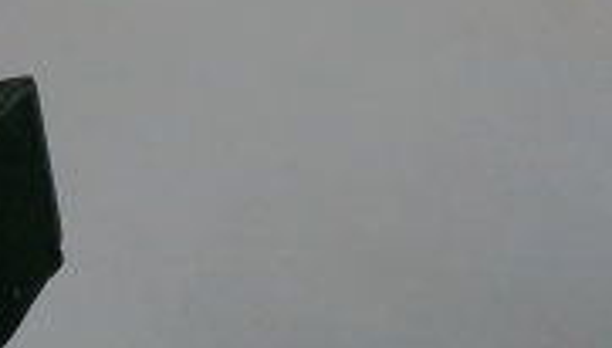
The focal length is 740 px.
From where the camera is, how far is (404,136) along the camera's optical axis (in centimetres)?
21.0

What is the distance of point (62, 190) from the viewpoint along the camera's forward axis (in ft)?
0.67

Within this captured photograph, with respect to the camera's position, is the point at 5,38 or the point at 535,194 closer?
the point at 535,194

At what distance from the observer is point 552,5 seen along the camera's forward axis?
0.843 feet

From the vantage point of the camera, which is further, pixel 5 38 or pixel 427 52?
pixel 5 38

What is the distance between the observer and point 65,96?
0.24 m

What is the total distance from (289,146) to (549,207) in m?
0.07

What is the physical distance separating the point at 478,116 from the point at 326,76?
2.02 inches

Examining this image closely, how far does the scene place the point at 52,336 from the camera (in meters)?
0.17

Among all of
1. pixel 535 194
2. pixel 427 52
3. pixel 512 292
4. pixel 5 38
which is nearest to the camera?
pixel 512 292

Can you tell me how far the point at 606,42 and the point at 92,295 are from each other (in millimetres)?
176

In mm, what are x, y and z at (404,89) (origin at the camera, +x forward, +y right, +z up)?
(226, 31, 26)

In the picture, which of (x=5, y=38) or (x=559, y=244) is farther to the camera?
(x=5, y=38)

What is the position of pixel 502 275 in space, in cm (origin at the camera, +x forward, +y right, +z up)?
(16.9, 4.6, -2.3)

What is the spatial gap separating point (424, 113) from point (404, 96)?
1.0 cm

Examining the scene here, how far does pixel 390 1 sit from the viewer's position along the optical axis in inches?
10.52

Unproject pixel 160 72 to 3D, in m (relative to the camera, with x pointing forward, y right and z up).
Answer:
(0.243, -0.047, 0.033)

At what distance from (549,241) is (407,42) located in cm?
9.6

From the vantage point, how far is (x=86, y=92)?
0.24 m

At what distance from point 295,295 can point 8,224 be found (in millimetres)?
97

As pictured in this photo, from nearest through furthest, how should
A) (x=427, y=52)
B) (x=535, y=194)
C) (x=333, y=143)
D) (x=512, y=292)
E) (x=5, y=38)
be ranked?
(x=512, y=292)
(x=535, y=194)
(x=333, y=143)
(x=427, y=52)
(x=5, y=38)

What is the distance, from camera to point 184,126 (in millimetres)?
221

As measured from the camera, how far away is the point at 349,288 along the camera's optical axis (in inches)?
6.72
